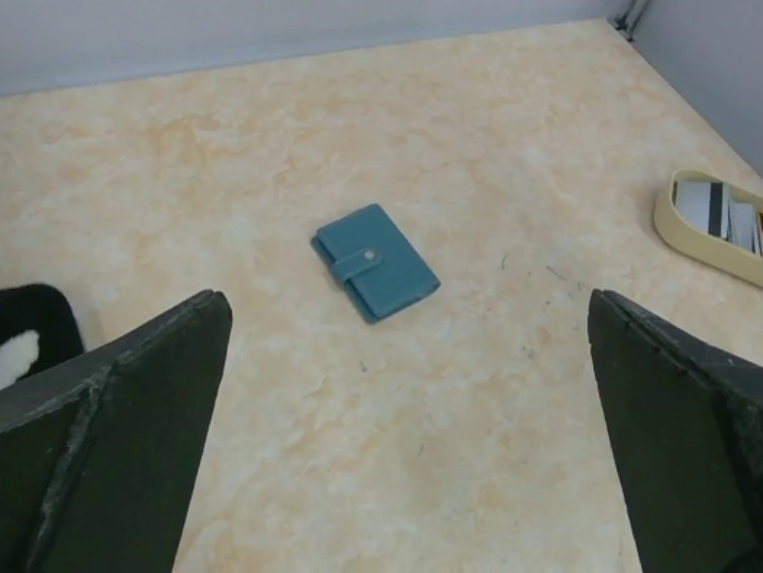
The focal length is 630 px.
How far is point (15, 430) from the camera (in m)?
0.070
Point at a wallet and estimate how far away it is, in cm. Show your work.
Pixel: (380, 271)
Opposite edges: (343, 285), (405, 238)
Span in pixels = sqrt((405 - 343)^2 + (285 - 238)^2) = 78 px
Real span ≈ 7.5 cm
Distance = focal length * real span / span in pixels = 630 * 7.5 / 78 = 60.6 cm
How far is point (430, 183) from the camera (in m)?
0.671
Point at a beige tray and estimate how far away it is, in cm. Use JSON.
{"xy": [705, 247], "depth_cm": 66.8}
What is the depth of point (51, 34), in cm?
60.6
